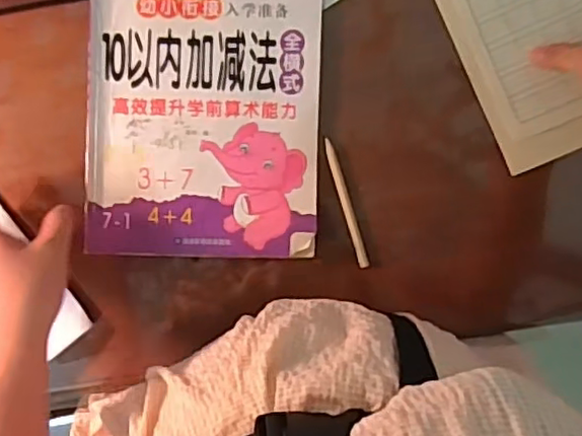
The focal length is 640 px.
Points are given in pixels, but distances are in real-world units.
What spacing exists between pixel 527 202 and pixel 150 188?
31.0 centimetres

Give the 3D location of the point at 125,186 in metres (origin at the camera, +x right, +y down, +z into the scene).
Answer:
(-0.134, -0.026, 0.502)

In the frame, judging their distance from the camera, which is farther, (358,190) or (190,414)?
(358,190)

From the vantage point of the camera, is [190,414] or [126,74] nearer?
[190,414]

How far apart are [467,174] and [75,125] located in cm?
32.6

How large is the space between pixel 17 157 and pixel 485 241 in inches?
15.66

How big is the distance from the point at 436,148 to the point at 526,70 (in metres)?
0.092

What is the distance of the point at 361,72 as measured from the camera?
52.5 centimetres

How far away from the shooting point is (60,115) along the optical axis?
513mm

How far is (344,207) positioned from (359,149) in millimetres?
49

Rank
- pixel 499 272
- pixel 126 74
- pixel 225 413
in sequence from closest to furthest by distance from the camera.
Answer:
1. pixel 225 413
2. pixel 126 74
3. pixel 499 272

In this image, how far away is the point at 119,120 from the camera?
0.498 m

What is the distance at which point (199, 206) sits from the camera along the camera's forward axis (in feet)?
1.676

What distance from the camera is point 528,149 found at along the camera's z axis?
0.527 m

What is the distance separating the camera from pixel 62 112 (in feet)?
1.683

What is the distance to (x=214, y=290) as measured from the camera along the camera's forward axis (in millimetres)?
534

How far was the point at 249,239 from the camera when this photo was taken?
1.667 feet

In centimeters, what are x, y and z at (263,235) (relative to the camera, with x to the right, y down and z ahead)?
(-2.3, 1.4, 51.0)

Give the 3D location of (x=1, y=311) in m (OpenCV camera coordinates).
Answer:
(-0.186, 0.061, 0.393)

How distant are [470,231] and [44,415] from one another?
361 millimetres

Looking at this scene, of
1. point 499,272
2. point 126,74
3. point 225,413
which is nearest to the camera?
point 225,413

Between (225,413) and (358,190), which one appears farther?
(358,190)

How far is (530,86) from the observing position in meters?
0.532
